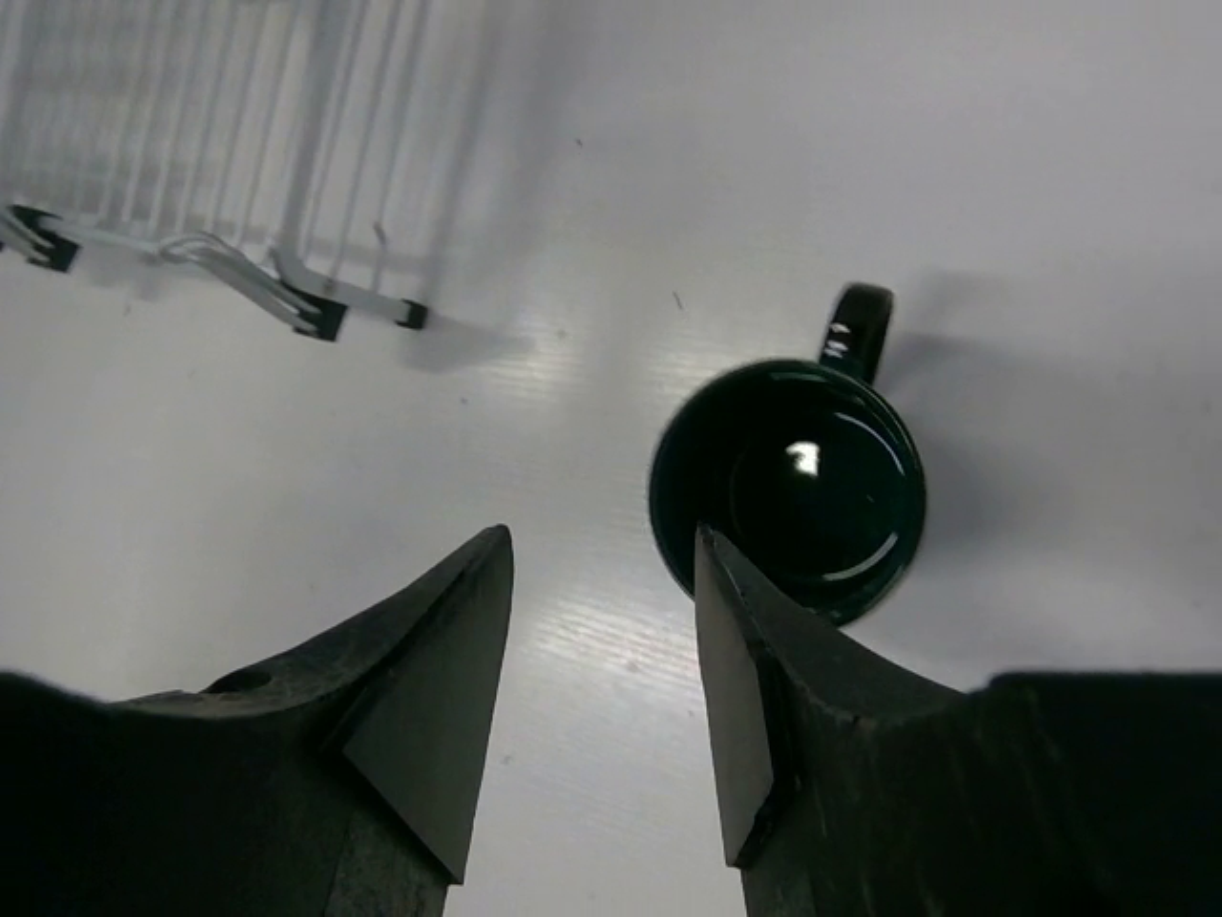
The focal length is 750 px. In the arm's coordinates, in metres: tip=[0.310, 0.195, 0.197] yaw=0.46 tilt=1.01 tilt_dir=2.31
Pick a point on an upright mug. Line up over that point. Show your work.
Upright mug: at (787, 488)
Spot straight below the gripper: (793, 529)
Gap right in the picture ≈ -0.001 m
Gap up in the picture ≈ 0.017 m
Picture right, in the arm's axes = (cos(yaw), sin(yaw)) = (cos(0.46), sin(0.46)) = (0.896, 0.444)
Picture up, in the arm's axes = (-sin(yaw), cos(yaw)) = (-0.444, 0.896)
Move = gap right * picture right + gap up * picture up = -0.001 * (0.896, 0.444) + 0.017 * (-0.444, 0.896) = (-0.008, 0.015) m
Goal = tip + move = (0.310, 0.195) + (-0.008, 0.015) = (0.302, 0.210) m
Length of the move = sqrt((-0.008)^2 + 0.015^2) = 0.017 m
Lined up already (within 0.02 m)? 0.017 < 0.02, so yes
